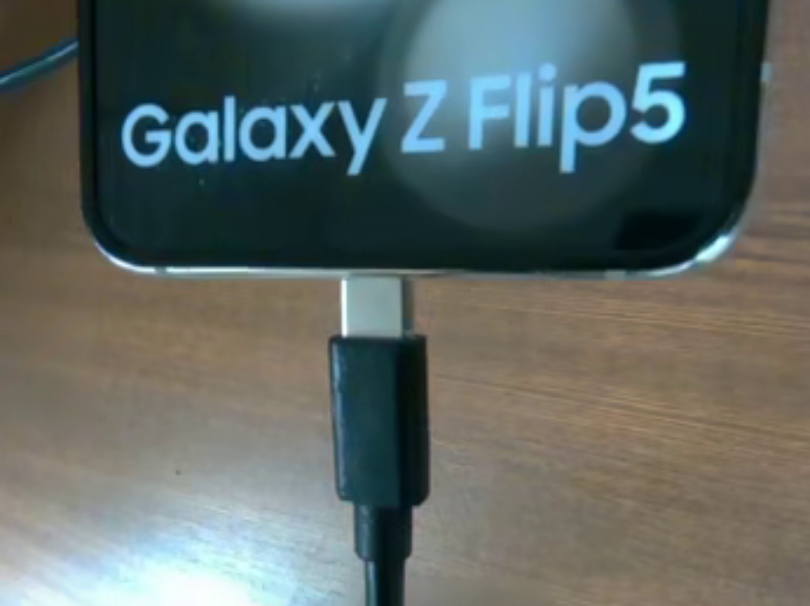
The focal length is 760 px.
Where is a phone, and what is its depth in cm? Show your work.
Position in the image: (342, 125)
Opposite edges: (83, 128), (757, 128)
Apparent span = 757 - 83 = 674 px
Actual span ≈ 7.2 cm
Distance = focal length * actual span / apparent span = 760 * 7.2 / 674 = 8.1 cm
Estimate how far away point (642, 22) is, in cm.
6.7
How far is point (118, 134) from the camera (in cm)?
8.7
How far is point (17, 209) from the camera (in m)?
0.667
